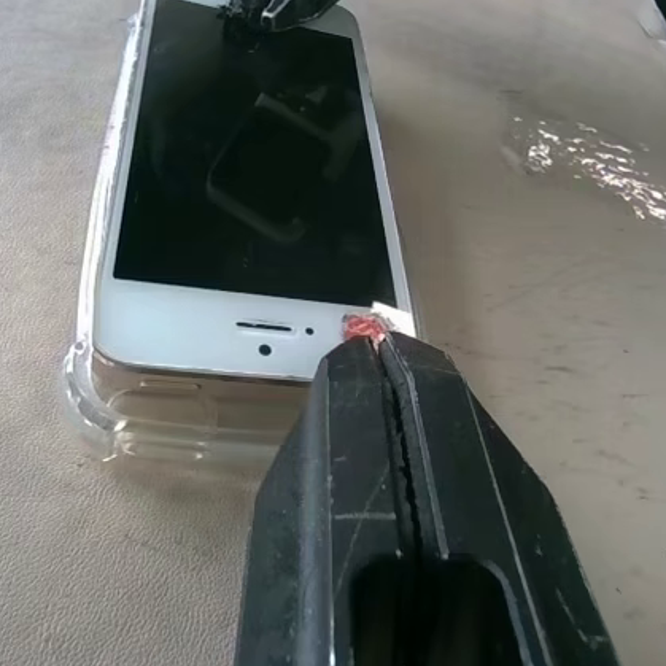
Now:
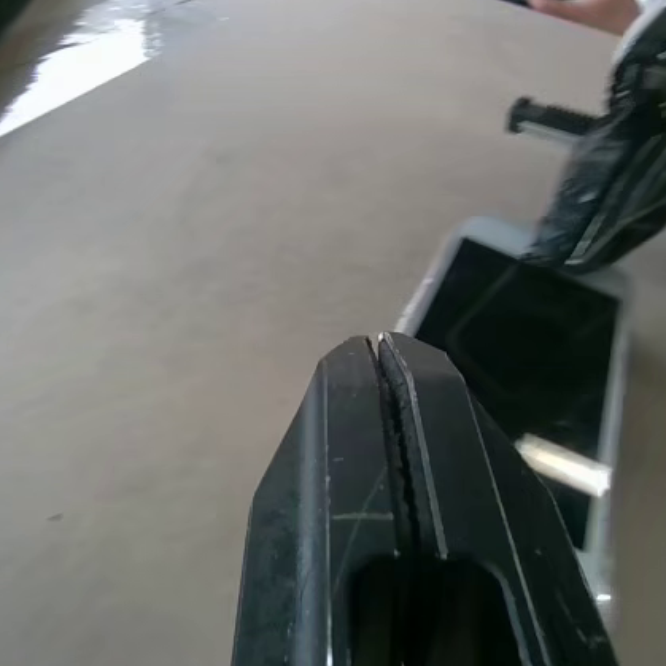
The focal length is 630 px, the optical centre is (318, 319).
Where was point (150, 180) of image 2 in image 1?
out of view
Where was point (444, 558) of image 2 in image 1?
on the gripper
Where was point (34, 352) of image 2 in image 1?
out of view
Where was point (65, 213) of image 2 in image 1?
out of view
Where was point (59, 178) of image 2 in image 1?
out of view
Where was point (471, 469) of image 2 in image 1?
on the gripper
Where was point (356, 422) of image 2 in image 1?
on the gripper
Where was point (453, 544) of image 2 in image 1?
on the gripper
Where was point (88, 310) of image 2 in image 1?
out of view
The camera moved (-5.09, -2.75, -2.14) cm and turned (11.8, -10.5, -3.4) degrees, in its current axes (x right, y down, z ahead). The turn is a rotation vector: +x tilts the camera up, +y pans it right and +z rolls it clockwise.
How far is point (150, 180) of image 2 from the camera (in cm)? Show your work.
In image 1: out of view, so can't triangulate
Estimated depth ≈ 23.4 cm
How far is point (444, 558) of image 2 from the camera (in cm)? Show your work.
In image 1: it moves with the camera, so can't triangulate
Estimated depth ≈ 5.6 cm
